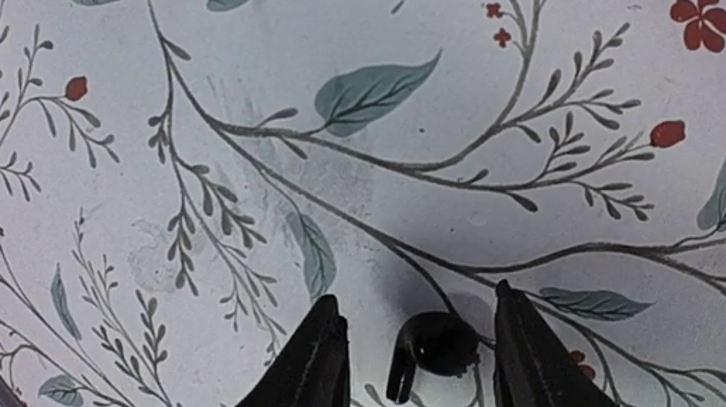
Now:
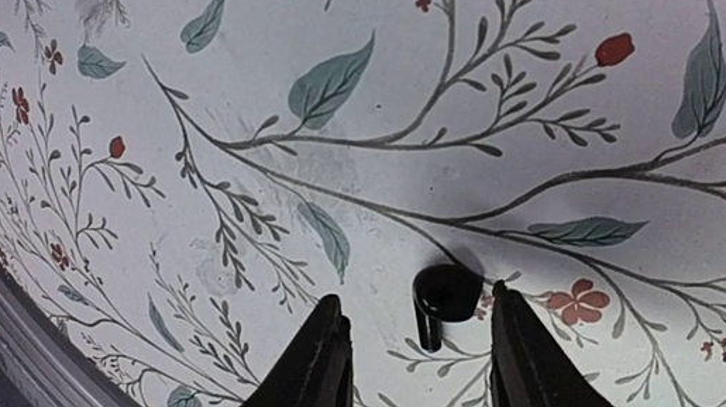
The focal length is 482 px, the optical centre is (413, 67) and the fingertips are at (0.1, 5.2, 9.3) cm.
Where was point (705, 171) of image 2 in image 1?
[714, 264]
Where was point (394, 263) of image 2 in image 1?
[382, 301]
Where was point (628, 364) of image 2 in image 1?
out of view
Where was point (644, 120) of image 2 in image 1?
[676, 205]
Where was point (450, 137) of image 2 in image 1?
[489, 181]
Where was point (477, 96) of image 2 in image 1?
[529, 146]
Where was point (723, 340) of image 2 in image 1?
out of view
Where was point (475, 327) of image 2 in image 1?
[451, 385]
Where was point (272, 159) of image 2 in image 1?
[273, 156]
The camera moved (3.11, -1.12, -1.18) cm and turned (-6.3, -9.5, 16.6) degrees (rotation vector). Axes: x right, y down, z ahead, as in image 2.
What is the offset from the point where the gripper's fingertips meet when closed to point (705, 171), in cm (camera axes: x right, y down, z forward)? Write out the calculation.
Match in image 1: (714, 264)
Lens distortion: too large to triangulate
Estimated depth ≈ 9.9 cm
Right of the camera ≈ 7.0 cm
Down from the camera ≈ 2.5 cm
From the fingertips = (right, down, depth) − fingertips = (7.0, 2.5, 9.9) − (0.1, 5.2, 9.3) = (6.9, -2.7, 0.6) cm
If I closed now, would that point be between the fingertips? no
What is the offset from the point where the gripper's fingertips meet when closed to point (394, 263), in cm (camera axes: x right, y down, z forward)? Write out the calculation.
Match in image 1: (382, 301)
Lens distortion: noticeable, but triangulation still works here
Corrected for the turn = (382, 301) rotated by (6.3, 9.5, -16.6) degrees = (519, 230)
Parallax in x = 519 − 394 = 125 px
Pixels from centre = 519 − 413 = 106 px
Depth = (focal length × move right − pixels from centre × move ahead) / parallax = (482 × 3.11 − 106 × (-1.18)) / 125 = (1499.02 − (-125.08)) / 125 = 1624.1 / 125 = 13.0 cm
Right of the camera ≈ -0.5 cm
Down from the camera ≈ 5.6 cm
From the fingertips = (right, down, depth) − fingertips = (-0.5, 5.6, 13.0) − (0.1, 5.2, 9.3) = (-0.6, 0.4, 3.7) cm
If I closed now, would that point be between the fingertips? no
